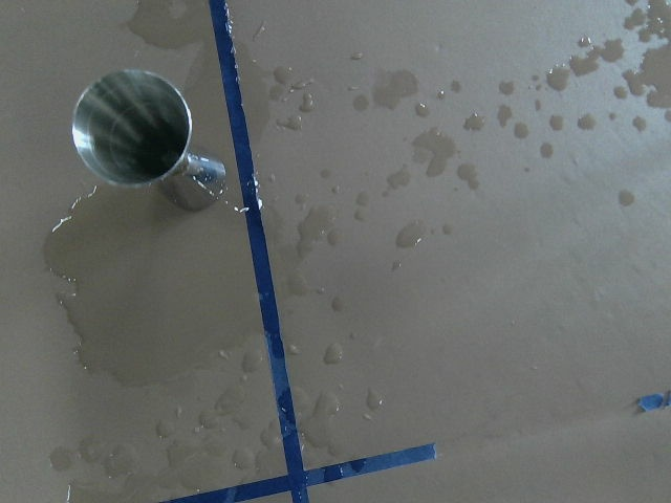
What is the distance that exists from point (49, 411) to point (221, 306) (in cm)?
13.3

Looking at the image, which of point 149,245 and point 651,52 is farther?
point 651,52

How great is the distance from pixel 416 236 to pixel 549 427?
0.543 feet

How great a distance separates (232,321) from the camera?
0.34m

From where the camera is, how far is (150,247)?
33.2 centimetres

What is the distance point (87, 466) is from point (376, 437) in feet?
0.64

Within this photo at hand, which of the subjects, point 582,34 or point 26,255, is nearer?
point 26,255

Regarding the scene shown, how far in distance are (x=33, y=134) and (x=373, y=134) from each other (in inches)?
9.17

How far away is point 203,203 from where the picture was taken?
335 millimetres

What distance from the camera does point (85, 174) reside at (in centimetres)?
33.2

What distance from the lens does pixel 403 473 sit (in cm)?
33.8

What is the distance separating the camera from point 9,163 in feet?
1.08

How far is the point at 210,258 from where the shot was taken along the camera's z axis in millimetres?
334

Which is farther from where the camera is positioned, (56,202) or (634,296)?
(634,296)

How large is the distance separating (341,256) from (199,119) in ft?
0.45

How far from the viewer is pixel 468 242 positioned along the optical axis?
0.35 metres

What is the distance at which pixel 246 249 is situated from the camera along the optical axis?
13.24 inches

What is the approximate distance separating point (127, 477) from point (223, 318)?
124mm

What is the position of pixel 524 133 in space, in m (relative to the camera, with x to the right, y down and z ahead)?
(0.136, -0.087, 0.352)

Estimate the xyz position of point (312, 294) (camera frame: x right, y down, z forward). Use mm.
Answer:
(-16, 28, 339)

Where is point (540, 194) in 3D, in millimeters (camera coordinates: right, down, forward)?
(147, -43, 351)
